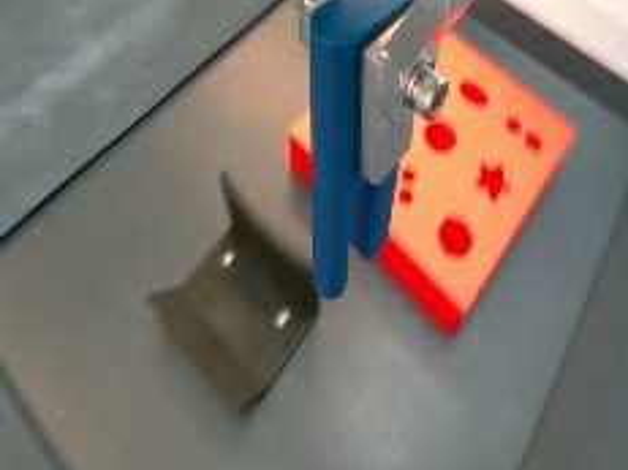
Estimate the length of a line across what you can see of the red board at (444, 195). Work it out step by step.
Physical size ≈ 23.6 cm
Edges: (395, 274), (516, 80)
Size in the image = sqrt((516 - 395)^2 + (274 - 80)^2) = 229 px
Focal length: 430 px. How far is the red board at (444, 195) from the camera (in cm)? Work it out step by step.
Depth = focal length * physical size / size in the image = 430 * 23.6 / 229 = 44.3 cm
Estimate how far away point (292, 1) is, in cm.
62.0
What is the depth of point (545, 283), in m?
0.45
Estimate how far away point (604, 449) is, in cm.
33.6
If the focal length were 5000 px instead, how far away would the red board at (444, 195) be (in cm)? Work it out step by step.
Depth = focal length * physical size / size in the image = 5000 * 23.6 / 229 = 515.3 cm
